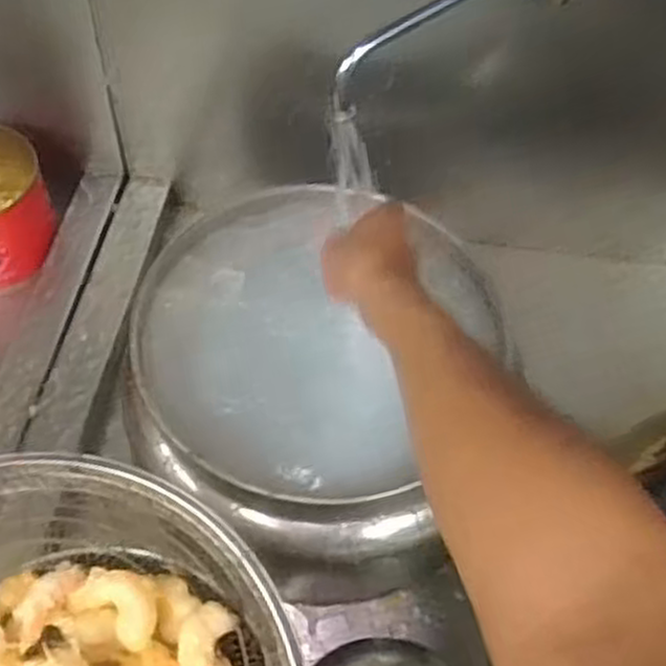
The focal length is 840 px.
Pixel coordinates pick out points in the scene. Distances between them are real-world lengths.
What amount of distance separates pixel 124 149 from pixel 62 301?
207 millimetres

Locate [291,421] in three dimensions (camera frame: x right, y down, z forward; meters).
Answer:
(-0.035, 0.074, 0.703)

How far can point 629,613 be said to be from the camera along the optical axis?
317mm

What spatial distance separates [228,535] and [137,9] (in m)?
0.589

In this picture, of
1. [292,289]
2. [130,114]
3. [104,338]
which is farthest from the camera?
[130,114]

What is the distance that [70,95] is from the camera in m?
0.971

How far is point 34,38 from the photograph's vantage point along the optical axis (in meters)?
0.948

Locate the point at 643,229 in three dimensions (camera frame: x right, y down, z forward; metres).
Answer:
(0.356, -0.119, 0.979)

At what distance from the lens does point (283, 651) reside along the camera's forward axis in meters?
0.504

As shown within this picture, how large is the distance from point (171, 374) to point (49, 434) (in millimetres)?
154

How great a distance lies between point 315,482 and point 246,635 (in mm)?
161

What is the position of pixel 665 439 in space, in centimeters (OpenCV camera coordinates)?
(27.4, 8.7, 71.5)

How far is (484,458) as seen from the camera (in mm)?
408

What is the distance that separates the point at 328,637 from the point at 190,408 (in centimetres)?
23.2

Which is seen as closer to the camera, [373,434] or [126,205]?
[373,434]

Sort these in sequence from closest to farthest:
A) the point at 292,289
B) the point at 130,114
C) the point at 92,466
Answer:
the point at 92,466, the point at 292,289, the point at 130,114

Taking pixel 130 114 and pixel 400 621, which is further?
pixel 130 114

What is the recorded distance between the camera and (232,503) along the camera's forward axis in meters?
0.673

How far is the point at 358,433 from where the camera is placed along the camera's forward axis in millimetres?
692

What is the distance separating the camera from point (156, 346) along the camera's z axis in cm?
74.0

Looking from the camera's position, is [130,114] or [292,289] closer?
[292,289]

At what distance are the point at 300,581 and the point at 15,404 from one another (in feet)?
1.050

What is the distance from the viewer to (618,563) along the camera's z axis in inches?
13.40
